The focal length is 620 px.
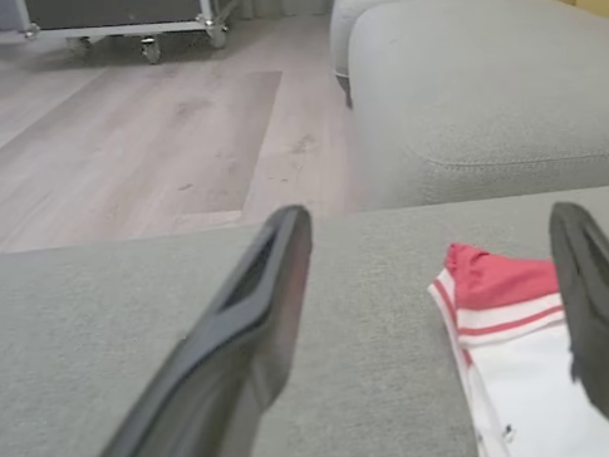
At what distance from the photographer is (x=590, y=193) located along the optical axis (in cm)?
43.2

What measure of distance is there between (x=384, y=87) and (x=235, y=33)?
2.342m

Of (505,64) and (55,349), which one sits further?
(505,64)

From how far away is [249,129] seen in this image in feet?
5.803

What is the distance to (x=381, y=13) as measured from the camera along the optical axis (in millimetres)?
1338

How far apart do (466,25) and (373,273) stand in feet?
2.752

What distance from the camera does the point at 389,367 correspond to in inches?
11.21

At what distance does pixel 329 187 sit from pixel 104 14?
5.166 ft

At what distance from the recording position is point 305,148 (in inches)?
62.43

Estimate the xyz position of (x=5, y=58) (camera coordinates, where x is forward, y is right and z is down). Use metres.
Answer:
(2.909, -1.294, -0.756)

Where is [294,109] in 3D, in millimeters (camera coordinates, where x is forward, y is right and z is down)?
(1883, -27, -362)

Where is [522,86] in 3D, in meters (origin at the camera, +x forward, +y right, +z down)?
(0.717, 0.269, -0.177)

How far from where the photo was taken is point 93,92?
7.367ft

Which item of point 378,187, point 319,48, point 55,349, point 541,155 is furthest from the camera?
point 319,48

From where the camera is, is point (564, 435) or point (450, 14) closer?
point (564, 435)

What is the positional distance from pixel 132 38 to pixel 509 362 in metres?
2.903

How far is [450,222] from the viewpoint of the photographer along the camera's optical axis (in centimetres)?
41.2

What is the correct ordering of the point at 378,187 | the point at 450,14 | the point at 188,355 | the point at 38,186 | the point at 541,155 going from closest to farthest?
the point at 188,355
the point at 541,155
the point at 378,187
the point at 450,14
the point at 38,186

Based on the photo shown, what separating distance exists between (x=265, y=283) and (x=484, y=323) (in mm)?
201

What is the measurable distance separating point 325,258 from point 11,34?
3536mm

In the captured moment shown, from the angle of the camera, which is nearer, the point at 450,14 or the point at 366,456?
the point at 366,456

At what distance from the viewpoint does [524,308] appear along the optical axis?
10.42 inches

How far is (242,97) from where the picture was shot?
2.049 meters
